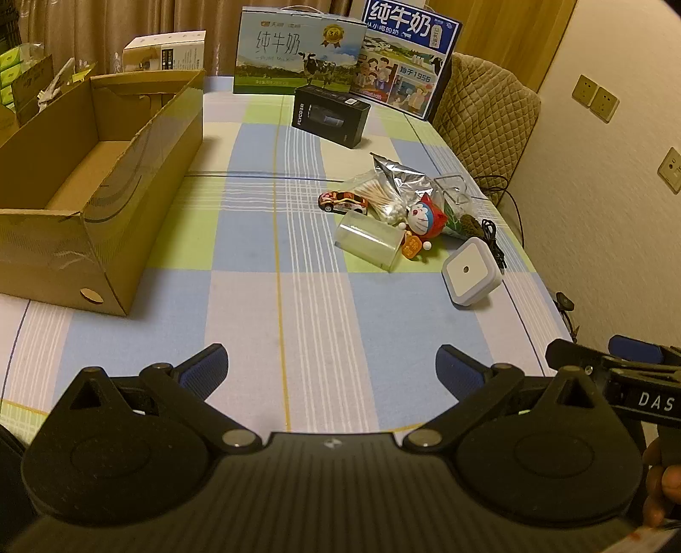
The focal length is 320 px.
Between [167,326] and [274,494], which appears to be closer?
[274,494]

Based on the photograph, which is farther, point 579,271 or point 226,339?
point 579,271

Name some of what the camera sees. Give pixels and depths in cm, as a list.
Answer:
- black Flyco box (330, 115): 49.6 cm
- open cardboard box (107, 238): 19.8 cm
- toy car (343, 201): 39.7 cm
- white plug-in night light (471, 277): 32.5 cm

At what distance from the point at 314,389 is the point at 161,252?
215 millimetres

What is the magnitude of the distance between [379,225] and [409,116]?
48.9cm

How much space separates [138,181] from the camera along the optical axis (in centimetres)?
24.5

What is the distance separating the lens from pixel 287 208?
0.393 meters

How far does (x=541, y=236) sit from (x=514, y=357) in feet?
2.508

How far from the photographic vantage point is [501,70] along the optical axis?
2.273ft

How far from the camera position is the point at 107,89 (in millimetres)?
344

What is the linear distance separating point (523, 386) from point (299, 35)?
70.0 centimetres

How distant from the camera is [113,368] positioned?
21.8 centimetres

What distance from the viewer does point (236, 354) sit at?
0.847 ft

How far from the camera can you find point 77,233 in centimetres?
16.5

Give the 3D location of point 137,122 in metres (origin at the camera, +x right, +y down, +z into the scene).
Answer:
(-0.315, -0.236, 0.400)

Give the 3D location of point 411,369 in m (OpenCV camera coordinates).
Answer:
(0.074, 0.095, 0.281)

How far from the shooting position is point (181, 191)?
376mm

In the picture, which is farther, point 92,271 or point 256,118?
point 256,118
